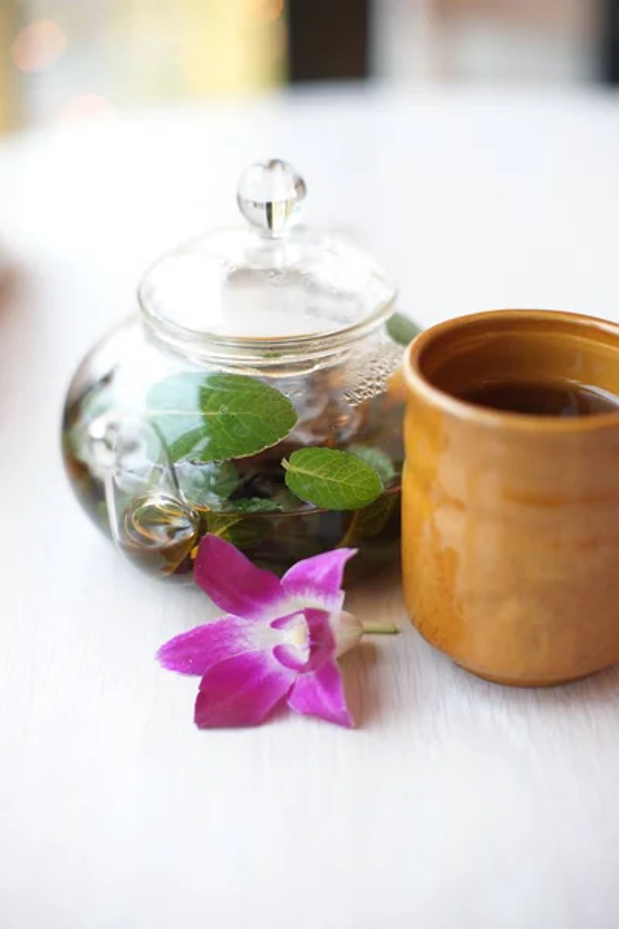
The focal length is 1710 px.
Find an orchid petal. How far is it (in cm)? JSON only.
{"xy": [209, 644], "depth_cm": 50.5}
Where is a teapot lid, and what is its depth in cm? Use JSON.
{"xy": [266, 271], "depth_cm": 53.4}
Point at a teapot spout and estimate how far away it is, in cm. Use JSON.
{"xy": [143, 496], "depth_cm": 52.2}
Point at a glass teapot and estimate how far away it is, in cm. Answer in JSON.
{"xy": [248, 397], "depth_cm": 50.7}
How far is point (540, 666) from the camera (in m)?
0.482
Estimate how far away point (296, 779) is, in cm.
47.3
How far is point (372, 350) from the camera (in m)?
0.543
